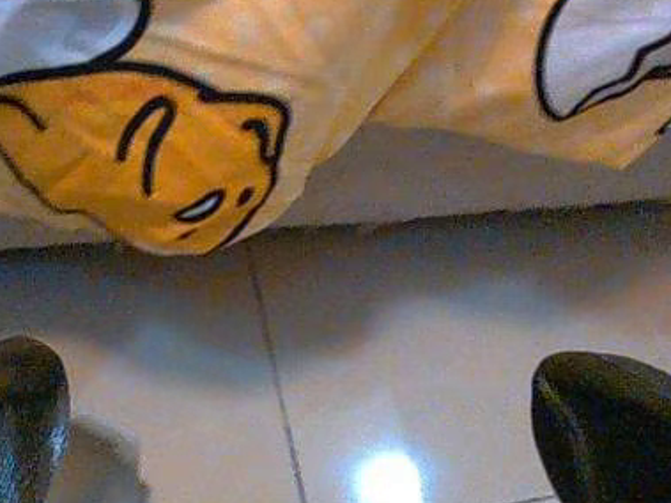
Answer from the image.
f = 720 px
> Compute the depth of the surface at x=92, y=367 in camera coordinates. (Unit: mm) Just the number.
583
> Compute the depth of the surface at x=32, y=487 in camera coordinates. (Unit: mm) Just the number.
83
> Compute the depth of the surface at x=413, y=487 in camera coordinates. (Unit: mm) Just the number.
623
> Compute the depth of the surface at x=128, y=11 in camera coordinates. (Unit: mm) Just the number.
278
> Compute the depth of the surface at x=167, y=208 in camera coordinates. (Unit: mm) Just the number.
372
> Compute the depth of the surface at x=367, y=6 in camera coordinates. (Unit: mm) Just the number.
321
